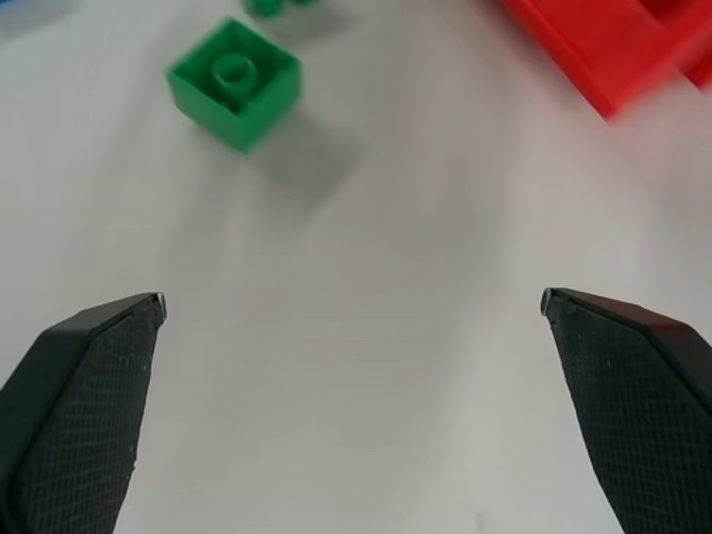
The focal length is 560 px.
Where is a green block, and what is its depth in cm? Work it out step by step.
Location: (235, 85)
Opposite edges: (192, 51), (282, 115)
Apparent size = sqrt((282 - 192)^2 + (115 - 51)^2) = 110 px
Physical size: about 3.6 cm
Depth = focal length * physical size / apparent size = 560 * 3.6 / 110 = 18.3 cm
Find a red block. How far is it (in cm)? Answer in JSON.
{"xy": [632, 4], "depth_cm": 16.6}
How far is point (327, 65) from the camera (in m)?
0.216
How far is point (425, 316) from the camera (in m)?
0.176
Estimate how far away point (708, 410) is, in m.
0.063
